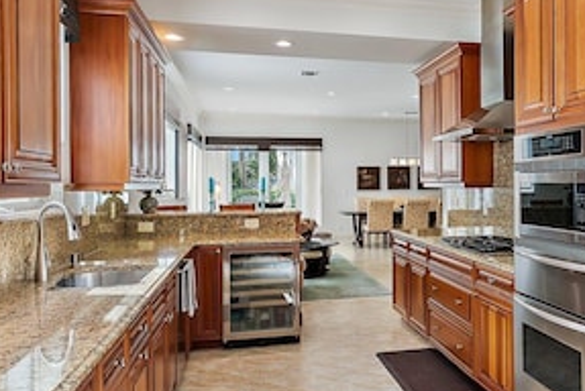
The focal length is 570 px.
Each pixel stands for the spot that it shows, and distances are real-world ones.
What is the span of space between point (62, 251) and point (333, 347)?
87.3 inches

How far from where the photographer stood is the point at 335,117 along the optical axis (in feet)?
41.3

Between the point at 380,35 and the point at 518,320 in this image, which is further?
the point at 380,35

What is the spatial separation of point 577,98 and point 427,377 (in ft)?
7.71

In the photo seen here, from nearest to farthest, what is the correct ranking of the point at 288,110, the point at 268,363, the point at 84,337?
the point at 84,337, the point at 268,363, the point at 288,110

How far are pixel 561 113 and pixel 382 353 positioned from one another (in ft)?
8.82

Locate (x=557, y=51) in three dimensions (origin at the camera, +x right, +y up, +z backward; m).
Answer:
(1.25, 0.68, -2.52)

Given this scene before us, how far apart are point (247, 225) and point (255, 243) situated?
535 millimetres

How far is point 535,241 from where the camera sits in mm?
2683

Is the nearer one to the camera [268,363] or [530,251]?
[530,251]

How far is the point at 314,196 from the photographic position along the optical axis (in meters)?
12.9

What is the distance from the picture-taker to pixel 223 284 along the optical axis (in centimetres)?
483

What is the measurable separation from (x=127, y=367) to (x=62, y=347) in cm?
47

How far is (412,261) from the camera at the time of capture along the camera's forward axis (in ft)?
15.8

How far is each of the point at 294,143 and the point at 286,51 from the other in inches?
291

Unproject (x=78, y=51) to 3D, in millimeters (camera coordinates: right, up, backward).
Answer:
(-1214, 851, -3678)

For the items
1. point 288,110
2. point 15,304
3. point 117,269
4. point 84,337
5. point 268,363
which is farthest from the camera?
point 288,110

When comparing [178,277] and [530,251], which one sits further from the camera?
[178,277]

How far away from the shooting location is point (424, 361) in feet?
14.1

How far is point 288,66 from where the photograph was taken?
7374mm

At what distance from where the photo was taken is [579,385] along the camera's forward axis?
7.67ft

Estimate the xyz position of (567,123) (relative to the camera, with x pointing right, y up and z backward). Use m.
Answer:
(1.26, 0.33, -2.43)

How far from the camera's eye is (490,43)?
3724 millimetres
